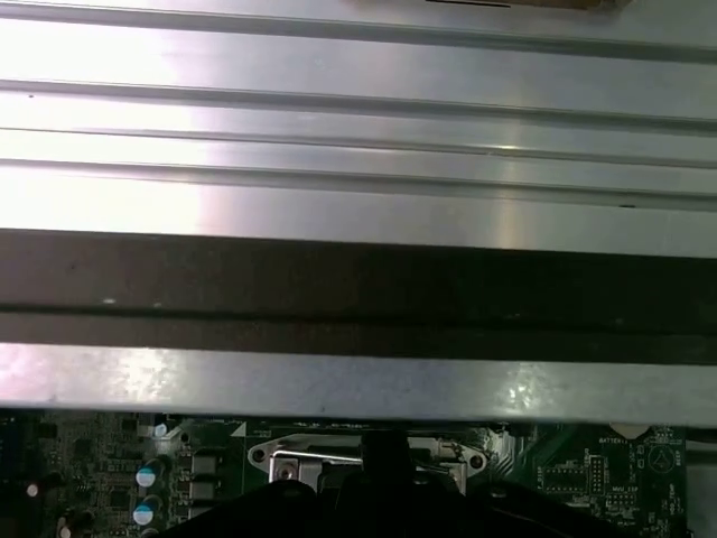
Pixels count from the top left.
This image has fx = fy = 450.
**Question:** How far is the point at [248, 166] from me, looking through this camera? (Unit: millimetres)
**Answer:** 220 mm

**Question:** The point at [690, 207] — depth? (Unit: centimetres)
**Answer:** 23.3 cm

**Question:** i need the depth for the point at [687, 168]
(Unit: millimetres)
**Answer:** 232 mm

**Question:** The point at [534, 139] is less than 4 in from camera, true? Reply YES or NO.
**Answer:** NO

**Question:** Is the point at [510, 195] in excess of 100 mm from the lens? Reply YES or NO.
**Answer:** YES

